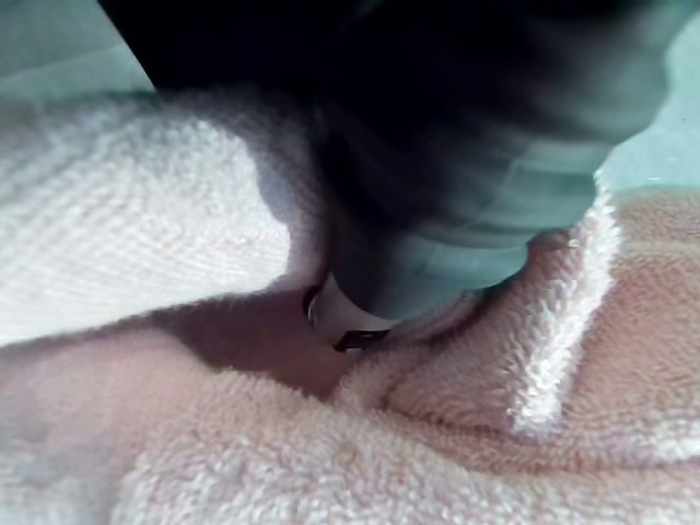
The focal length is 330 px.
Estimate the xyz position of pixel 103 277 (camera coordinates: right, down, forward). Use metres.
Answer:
(-0.055, 0.001, 0.070)

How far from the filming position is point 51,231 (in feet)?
0.205

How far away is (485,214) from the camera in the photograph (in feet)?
0.194

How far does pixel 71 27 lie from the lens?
0.124 meters

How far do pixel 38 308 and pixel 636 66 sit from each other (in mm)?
114

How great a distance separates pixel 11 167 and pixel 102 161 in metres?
0.014

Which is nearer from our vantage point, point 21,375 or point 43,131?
point 43,131

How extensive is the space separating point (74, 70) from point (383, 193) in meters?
0.138

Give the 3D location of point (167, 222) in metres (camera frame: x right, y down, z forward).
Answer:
(-0.040, -0.010, 0.069)

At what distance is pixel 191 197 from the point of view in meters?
0.070

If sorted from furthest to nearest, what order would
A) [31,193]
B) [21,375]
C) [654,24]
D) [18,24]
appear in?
[18,24]
[21,375]
[31,193]
[654,24]

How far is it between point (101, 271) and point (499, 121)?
0.081m

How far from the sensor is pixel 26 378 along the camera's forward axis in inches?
3.44

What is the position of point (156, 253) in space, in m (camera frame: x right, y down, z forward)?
(-0.044, -0.004, 0.071)

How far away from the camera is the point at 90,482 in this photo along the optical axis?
0.085 meters

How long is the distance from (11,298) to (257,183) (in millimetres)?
57

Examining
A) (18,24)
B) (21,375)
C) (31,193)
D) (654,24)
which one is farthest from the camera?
(18,24)

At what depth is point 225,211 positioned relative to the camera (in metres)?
0.073

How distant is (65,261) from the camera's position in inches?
2.59

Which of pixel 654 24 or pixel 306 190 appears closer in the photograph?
pixel 654 24

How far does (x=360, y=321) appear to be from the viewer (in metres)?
0.077

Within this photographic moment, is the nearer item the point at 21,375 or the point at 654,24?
the point at 654,24

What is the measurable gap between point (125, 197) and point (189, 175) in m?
0.012
